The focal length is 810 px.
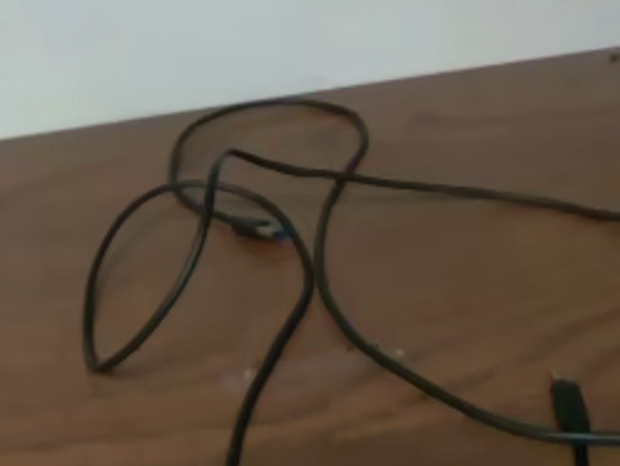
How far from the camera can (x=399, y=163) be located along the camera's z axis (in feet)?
1.701

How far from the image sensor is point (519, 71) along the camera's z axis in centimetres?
62.7

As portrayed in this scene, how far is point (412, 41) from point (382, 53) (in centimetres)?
2.4

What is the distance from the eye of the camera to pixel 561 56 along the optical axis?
642 millimetres

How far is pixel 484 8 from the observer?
61.1 centimetres

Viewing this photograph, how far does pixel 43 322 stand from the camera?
0.408m

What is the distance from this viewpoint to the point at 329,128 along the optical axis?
1.874 ft

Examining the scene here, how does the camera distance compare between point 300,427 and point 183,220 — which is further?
point 183,220

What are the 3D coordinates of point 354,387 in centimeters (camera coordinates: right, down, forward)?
(1.9, 6.6, 35.1)

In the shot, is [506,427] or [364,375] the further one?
[364,375]

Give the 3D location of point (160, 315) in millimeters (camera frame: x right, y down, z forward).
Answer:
(-75, 41, 401)

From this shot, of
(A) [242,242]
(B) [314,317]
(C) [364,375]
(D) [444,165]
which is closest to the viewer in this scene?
(C) [364,375]

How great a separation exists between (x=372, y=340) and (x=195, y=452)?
0.323ft

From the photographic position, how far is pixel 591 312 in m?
0.380

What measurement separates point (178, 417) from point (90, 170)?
0.255 m

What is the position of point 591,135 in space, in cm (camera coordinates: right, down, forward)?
(18.0, -6.2, 52.6)

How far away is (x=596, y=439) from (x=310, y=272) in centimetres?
16.5

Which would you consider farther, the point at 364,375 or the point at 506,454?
the point at 364,375

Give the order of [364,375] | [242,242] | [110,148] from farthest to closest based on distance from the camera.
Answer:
[110,148], [242,242], [364,375]

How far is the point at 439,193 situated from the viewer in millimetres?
482

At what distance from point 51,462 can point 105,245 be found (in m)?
0.161

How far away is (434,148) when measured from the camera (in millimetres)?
531

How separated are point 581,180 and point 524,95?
0.411 feet
